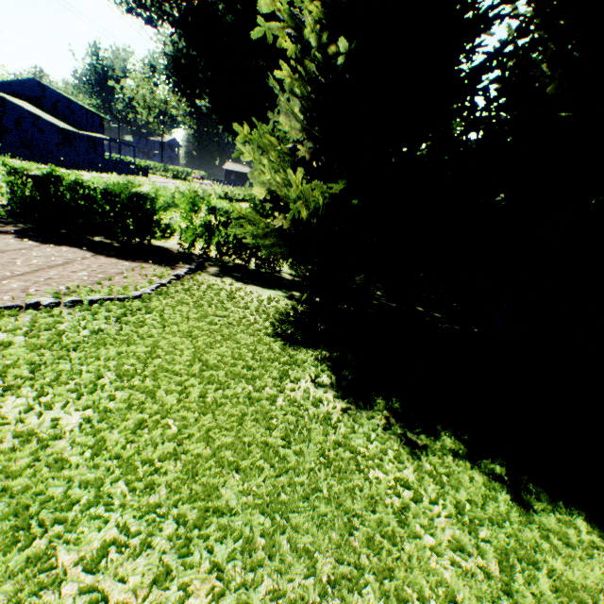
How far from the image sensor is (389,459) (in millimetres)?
3248

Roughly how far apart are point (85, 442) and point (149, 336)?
80.3 inches

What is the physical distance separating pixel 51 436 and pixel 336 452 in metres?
2.69

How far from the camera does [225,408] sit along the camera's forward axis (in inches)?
136

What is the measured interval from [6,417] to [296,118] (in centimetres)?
561

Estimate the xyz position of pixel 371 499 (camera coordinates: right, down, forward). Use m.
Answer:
(0.63, 1.80, 2.74)

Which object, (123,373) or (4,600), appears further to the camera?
(123,373)

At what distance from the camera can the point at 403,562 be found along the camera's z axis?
228 cm

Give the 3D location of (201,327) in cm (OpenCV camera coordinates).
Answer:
(-173, 43, 519)

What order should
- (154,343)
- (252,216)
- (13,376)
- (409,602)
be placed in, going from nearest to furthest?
1. (409,602)
2. (13,376)
3. (154,343)
4. (252,216)

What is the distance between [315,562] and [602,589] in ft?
7.62

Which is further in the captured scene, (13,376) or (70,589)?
(13,376)

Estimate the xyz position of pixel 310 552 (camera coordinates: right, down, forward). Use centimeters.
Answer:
(6, 186, 224)

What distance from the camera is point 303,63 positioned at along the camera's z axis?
530 cm

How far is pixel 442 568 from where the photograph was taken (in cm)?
236

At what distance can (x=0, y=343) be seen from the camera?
3.85 meters

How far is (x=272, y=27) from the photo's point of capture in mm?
4883

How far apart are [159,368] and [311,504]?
250 cm

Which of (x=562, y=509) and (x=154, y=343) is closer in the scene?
(x=562, y=509)

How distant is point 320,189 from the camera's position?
15.1 feet

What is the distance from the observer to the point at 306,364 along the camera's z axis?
470 cm

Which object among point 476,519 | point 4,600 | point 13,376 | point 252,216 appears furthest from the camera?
point 252,216

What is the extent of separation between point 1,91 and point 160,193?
55.2 m
